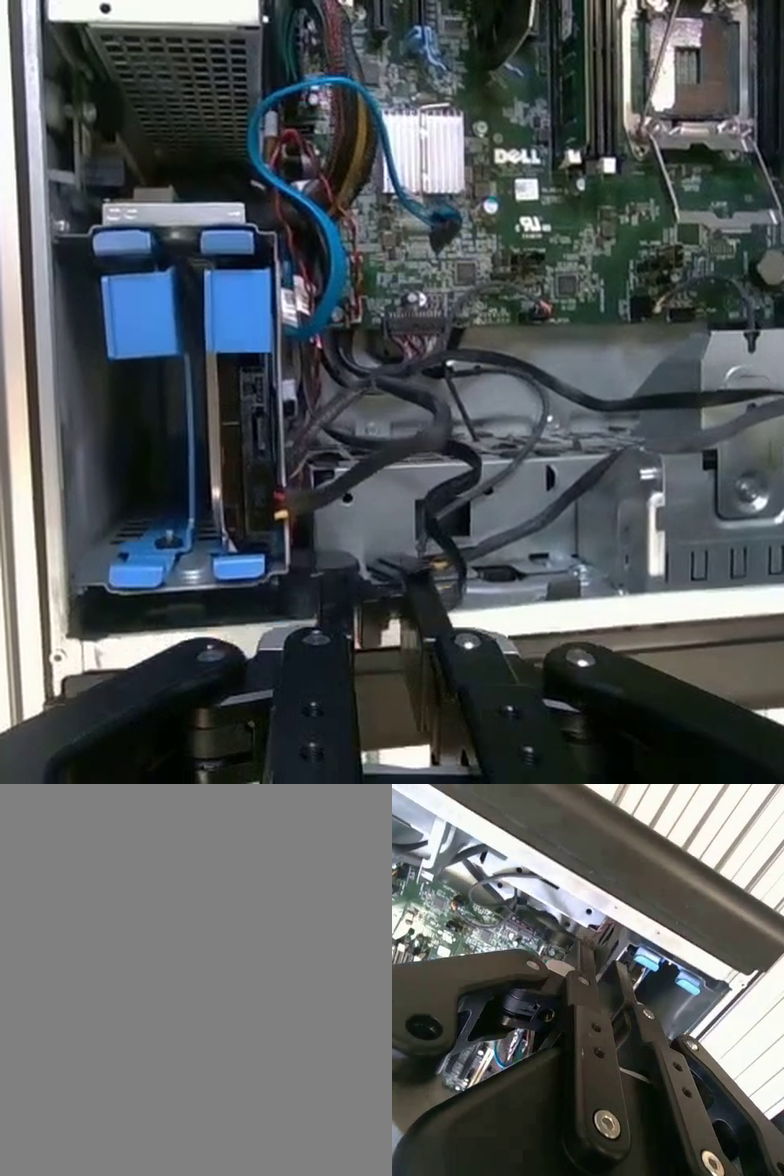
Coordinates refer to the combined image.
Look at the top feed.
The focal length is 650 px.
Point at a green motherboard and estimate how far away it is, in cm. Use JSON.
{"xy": [570, 215], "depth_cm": 36.1}
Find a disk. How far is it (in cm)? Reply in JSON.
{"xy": [248, 428], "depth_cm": 21.0}
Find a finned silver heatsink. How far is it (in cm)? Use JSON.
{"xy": [421, 151], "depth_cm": 34.4}
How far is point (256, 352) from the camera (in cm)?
20.7
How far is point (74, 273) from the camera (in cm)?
21.9
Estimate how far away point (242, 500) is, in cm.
21.2
